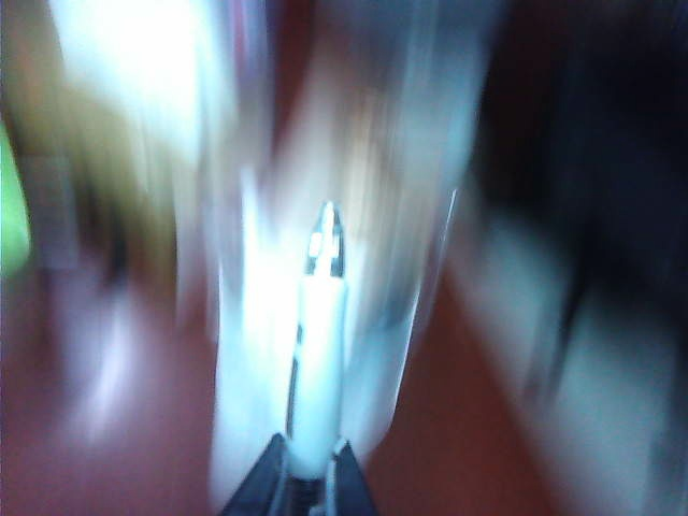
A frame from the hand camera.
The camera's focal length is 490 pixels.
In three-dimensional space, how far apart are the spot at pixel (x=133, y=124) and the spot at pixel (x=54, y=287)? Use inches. 4.8 in
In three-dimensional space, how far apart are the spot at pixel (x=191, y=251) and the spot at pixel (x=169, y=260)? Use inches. 0.7 in
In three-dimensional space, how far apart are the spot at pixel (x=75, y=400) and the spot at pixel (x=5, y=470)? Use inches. 1.8 in
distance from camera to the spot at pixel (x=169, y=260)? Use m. 0.338 m
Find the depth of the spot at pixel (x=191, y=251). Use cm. 33.6 cm
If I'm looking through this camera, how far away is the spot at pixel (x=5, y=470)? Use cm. 25.2 cm
